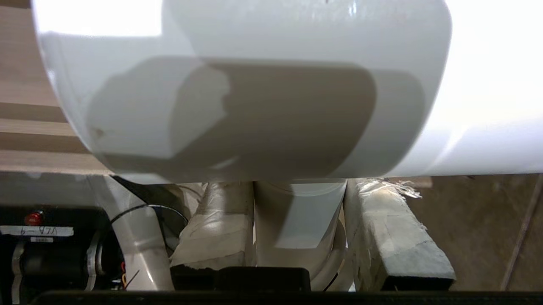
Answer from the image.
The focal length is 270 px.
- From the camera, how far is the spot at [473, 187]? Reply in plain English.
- Close to 36.9cm.
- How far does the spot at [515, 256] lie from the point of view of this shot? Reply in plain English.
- Somewhere near 31.8cm.
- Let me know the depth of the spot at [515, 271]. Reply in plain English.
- Estimated at 31.9cm.
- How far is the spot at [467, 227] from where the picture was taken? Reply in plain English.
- Roughly 38.0cm.
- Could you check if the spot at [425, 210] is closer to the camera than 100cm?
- yes
